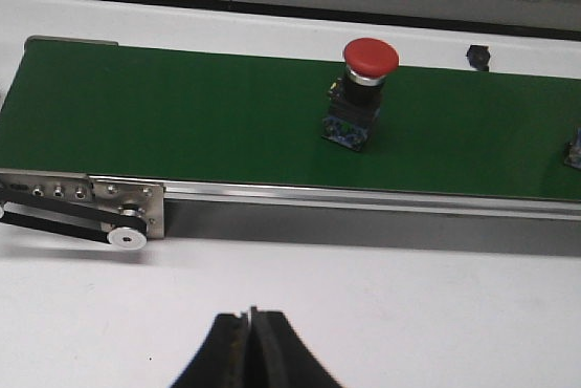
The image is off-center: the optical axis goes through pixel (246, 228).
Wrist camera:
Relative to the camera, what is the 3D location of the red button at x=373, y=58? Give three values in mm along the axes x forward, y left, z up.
(354, -87, 116)
